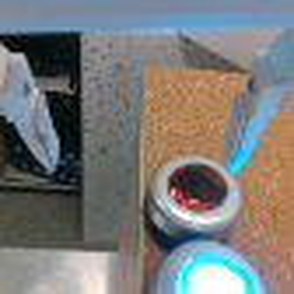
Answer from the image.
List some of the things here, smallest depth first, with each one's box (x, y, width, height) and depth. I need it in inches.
1. glowing blue light: [175, 252, 81, 42], 8.2 in
2. silver jar: [147, 242, 119, 52], 8.3 in
3. silver jar: [144, 154, 98, 88], 10.0 in
4. black keyboard: [10, 94, 70, 95], 69.6 in

